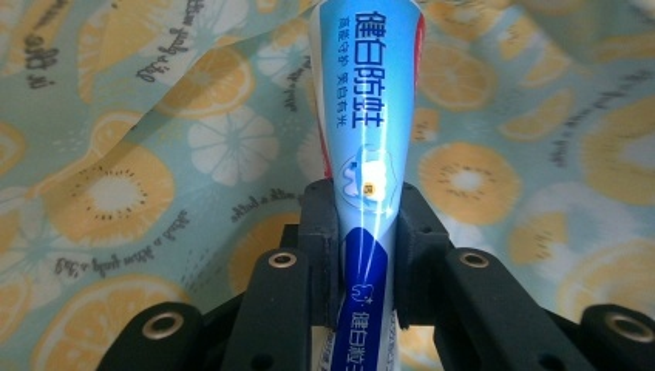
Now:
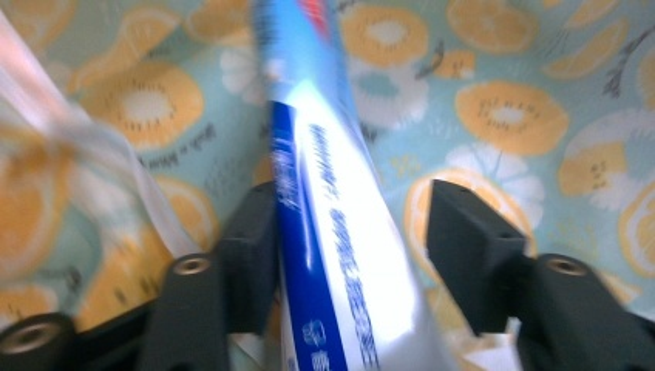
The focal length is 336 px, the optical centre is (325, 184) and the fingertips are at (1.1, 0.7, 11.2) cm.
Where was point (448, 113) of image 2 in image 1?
[413, 180]
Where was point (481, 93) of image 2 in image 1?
[443, 158]
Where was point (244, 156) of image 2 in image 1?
[219, 244]
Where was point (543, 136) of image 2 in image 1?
[497, 203]
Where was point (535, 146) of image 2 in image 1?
[490, 213]
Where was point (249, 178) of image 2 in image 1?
[224, 269]
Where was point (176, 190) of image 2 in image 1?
[154, 288]
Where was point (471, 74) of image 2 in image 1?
[435, 136]
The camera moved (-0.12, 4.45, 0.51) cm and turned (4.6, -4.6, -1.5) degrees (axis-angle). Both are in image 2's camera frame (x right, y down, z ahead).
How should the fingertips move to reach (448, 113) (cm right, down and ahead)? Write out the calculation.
In image 1: (413, 180)
Lens distortion: small
Corrected for the turn = (413, 180) rotated by (-4.6, 4.6, 1.5) degrees = (443, 210)
Parallax in y = 210 - 113 = 97 px
Pixels from centre = 210 - 184 = 26 px
Depth = (focal length * move down - pixels from centre * move ahead) / parallax = (336 * 4.45 - 26 * 0.51) / 97 = (1495.2 - 13.26) / 97 = 1481.94 / 97 = 15.3 cm
Right of the camera = (x - centre x) * depth / focal length = (448 - 325) * 15.3 / 336 = 5.6 cm
Down from the camera = (y - centre y) * depth / focal length = (113 - 184) * 15.3 / 336 = -3.2 cm
From the fingertips = (right, down, depth) - fingertips = (5.6, -3.2, 15.3) - (1.1, 0.7, 11.2) = (4.5, -3.9, 4.1) cm
Between the fingers? no
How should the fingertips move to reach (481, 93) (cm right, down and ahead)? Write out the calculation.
In image 1: (443, 158)
Lens distortion: small
Corrected for the turn = (443, 158) rotated by (-4.6, 4.6, 1.5) degrees = (474, 188)
Parallax in y = 188 - 93 = 95 px
Pixels from centre = 188 - 184 = 4 px
Depth = (focal length * move down - pixels from centre * move ahead) / parallax = (336 * 4.45 - 4 * 0.51) / 95 = (1495.2 - 2.04) / 95 = 1493.16 / 95 = 15.7 cm
Right of the camera = (x - centre x) * depth / focal length = (481 - 325) * 15.7 / 336 = 7.3 cm
Down from the camera = (y - centre y) * depth / focal length = (93 - 184) * 15.7 / 336 = -4.3 cm
From the fingertips = (right, down, depth) - fingertips = (7.3, -4.3, 15.7) - (1.1, 0.7, 11.2) = (6.2, -5.0, 4.5) cm
Between the fingers? no
